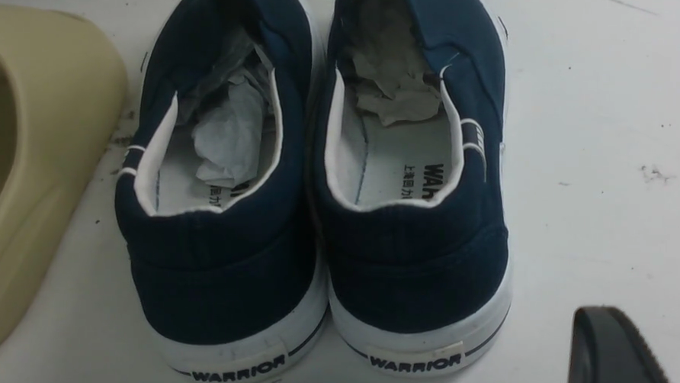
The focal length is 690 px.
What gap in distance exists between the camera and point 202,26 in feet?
1.02

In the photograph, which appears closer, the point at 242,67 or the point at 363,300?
the point at 363,300

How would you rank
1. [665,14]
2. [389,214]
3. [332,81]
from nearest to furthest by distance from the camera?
[389,214]
[332,81]
[665,14]

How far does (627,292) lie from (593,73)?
0.445ft

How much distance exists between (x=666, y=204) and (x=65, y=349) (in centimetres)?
27.1

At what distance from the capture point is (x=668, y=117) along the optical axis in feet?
1.08

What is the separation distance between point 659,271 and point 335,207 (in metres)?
0.14

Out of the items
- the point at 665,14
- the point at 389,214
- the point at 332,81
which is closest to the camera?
the point at 389,214

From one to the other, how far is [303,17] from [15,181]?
0.14 meters

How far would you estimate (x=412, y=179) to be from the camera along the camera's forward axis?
12.54 inches

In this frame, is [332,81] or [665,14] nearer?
[332,81]

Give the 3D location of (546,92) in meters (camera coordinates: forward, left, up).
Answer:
(0.356, -0.109, 0.052)

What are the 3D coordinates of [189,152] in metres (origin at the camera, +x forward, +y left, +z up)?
(0.323, 0.068, 0.018)

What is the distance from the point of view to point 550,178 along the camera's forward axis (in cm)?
32.0

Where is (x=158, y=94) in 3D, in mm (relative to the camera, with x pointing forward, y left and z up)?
(310, 79, 42)

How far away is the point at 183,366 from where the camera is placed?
0.27 meters

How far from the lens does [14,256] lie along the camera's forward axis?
0.31m

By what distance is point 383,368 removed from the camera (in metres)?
0.26

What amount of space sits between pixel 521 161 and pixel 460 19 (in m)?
0.08

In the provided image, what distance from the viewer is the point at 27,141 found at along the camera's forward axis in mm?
305

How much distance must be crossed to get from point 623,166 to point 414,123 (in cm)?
10.1

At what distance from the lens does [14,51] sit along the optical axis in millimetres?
309
